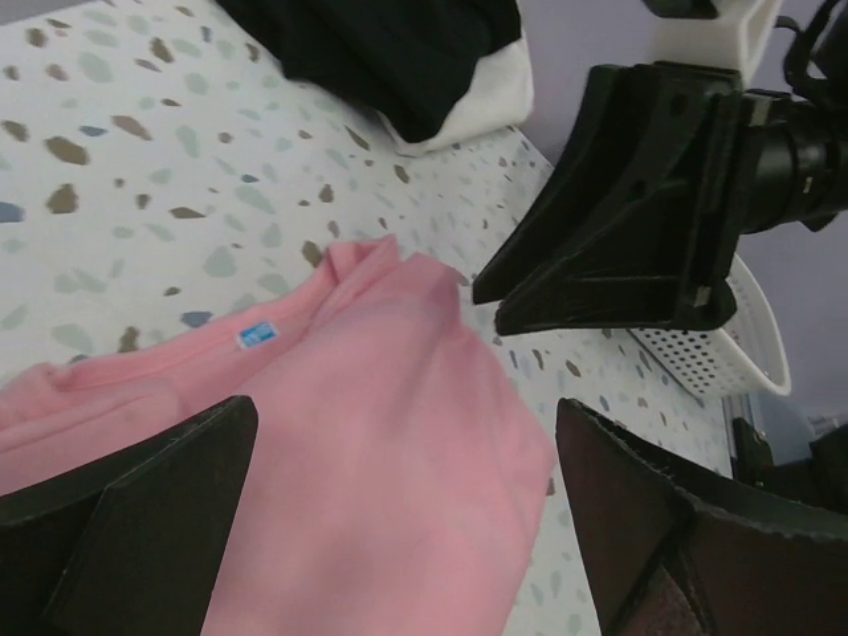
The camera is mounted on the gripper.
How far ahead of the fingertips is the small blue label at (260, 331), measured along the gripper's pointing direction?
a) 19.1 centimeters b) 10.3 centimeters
b
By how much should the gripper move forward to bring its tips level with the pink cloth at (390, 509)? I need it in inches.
0.5 inches.
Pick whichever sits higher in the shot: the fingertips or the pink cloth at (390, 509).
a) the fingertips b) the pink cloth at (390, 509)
a
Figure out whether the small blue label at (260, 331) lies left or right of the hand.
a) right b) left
b
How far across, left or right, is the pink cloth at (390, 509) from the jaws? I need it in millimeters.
Left 11 millimeters.
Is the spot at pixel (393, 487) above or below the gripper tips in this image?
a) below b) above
a
